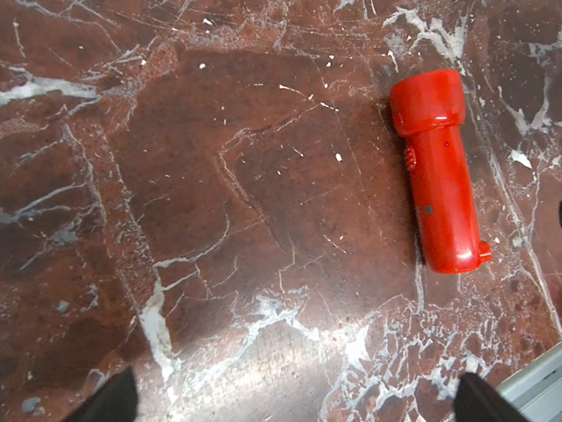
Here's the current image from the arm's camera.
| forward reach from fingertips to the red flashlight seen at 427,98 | 0.16 m |
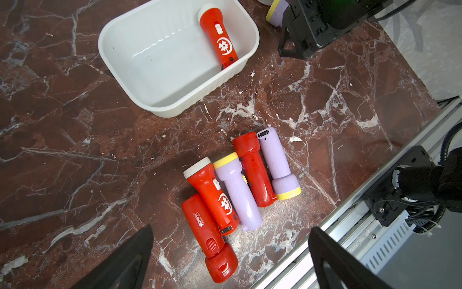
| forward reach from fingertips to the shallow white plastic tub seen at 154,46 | 0.30 m |
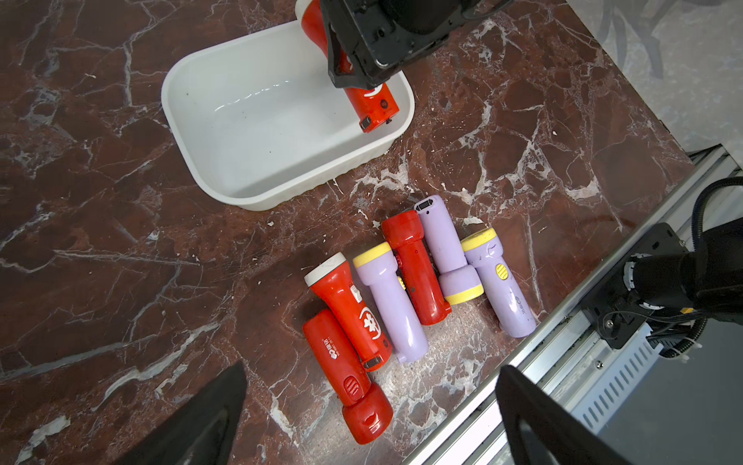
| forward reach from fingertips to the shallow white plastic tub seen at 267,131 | 0.28 m |
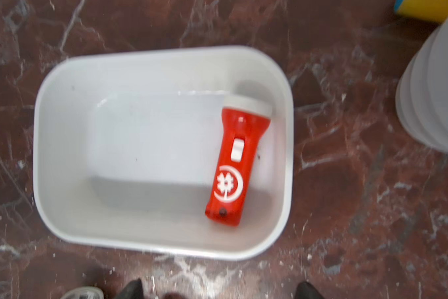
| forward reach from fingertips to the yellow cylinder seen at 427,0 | 0.17 m |
